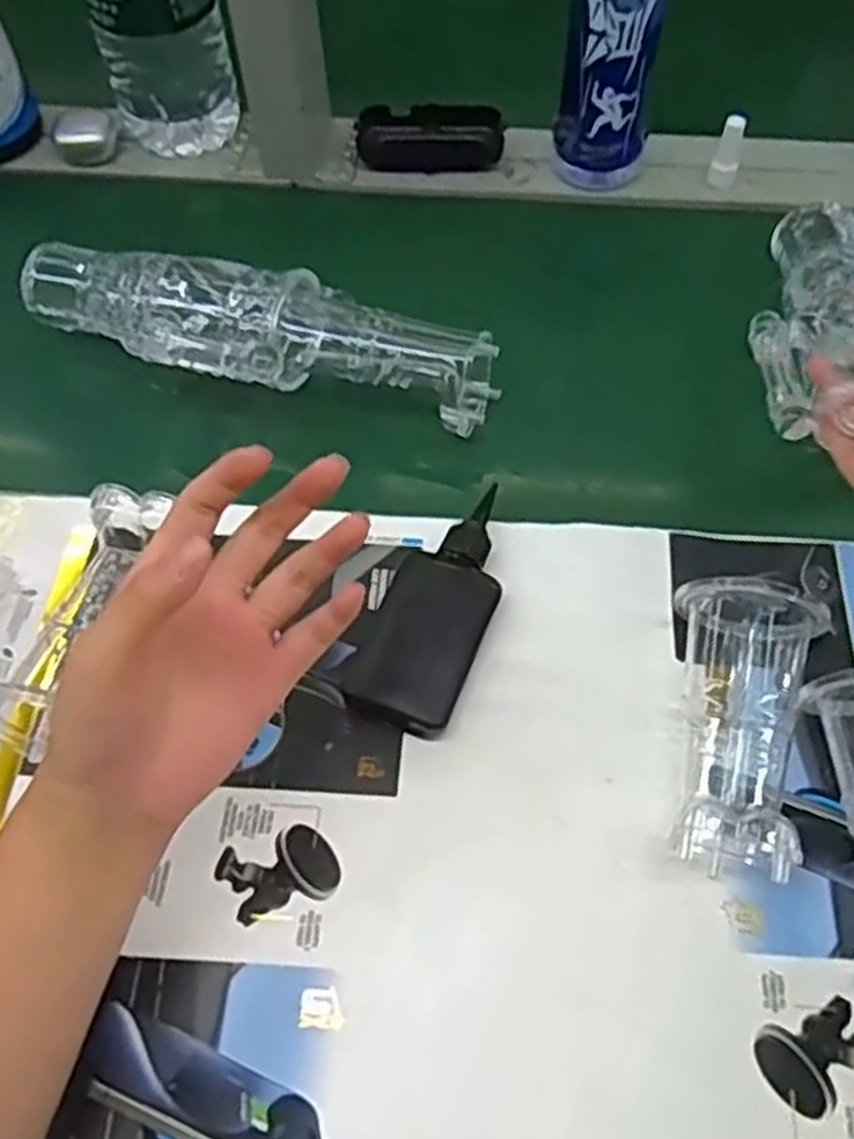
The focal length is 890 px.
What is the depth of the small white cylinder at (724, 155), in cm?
66.0
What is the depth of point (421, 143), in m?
0.666
